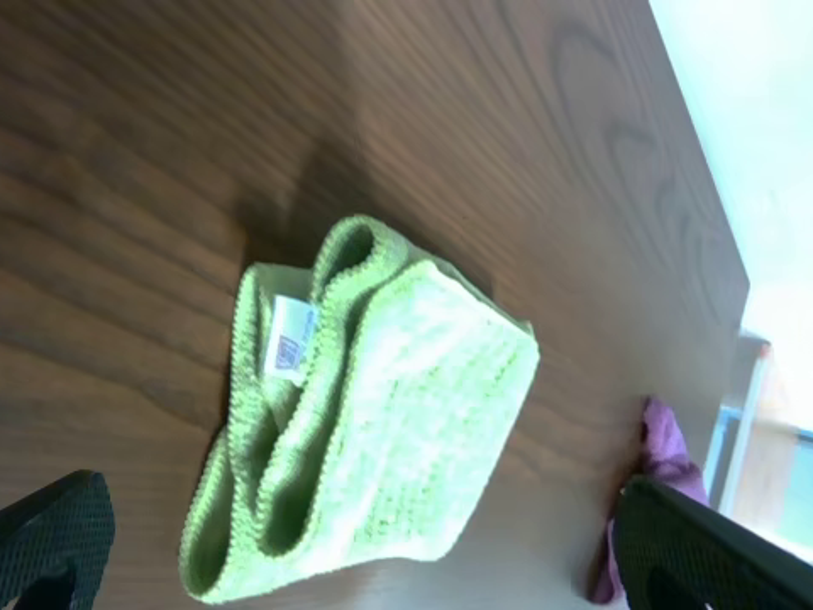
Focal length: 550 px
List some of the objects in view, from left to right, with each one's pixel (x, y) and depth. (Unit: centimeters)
- light green cloth: [414, 390]; 21.6 cm
- purple cloth: [664, 460]; 57.5 cm

